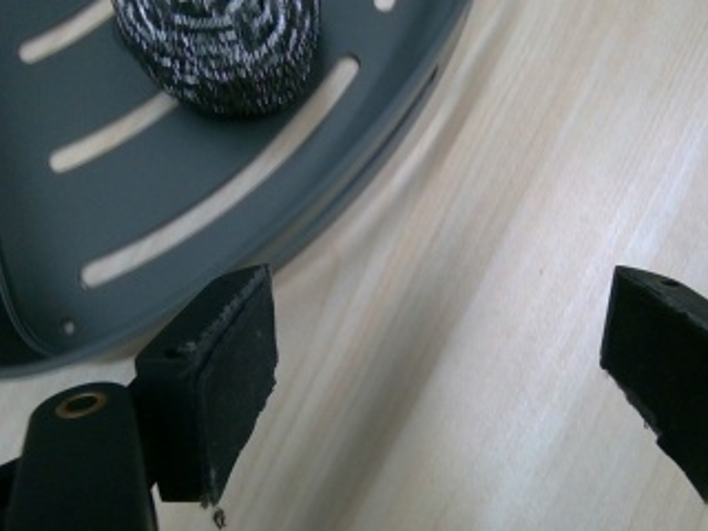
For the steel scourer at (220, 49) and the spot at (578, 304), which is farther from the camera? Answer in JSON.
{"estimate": "spot at (578, 304)"}
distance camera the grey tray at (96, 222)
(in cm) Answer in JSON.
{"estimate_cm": 16.8}
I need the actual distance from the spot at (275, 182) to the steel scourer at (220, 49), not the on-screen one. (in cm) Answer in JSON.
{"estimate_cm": 4.6}
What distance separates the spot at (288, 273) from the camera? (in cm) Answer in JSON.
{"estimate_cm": 16.4}
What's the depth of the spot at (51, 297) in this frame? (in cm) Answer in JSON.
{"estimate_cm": 16.5}
